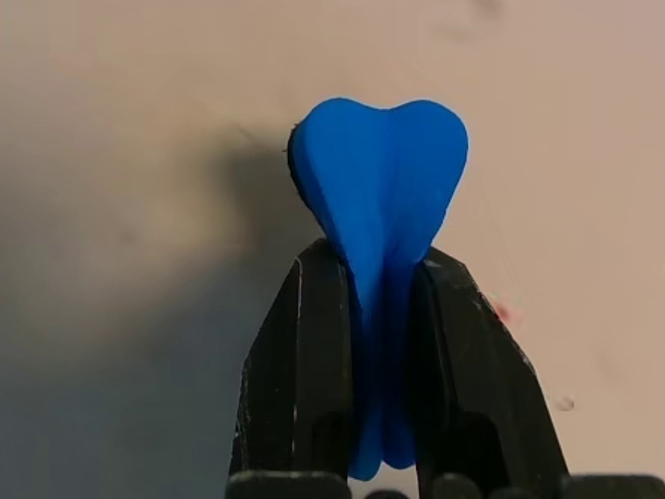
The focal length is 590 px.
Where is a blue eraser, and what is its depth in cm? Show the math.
Position in the image: (376, 172)
Edge pixels: (367, 479), (380, 109)
Size in pixels = √((380 − 367)² + (479 − 109)²) = 370 px
Actual size ≈ 6.9 cm
Distance from the camera = focal length × actual size ÷ size in pixels = 590 × 6.9 ÷ 370 = 11.0 cm
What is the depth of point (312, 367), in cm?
8.3
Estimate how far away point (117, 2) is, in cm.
16.2
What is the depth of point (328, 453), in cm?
7.6
